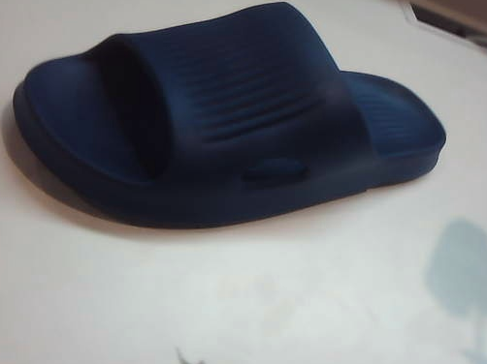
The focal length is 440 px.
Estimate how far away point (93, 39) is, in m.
0.292
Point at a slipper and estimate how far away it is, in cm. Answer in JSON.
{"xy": [229, 116], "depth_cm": 20.2}
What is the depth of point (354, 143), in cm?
22.8
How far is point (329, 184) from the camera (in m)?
0.246
